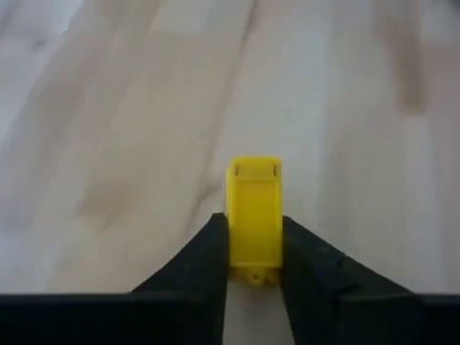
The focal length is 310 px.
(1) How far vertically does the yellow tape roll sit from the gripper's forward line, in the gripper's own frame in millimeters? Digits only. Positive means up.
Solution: 9
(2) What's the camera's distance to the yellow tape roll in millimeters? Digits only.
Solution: 96
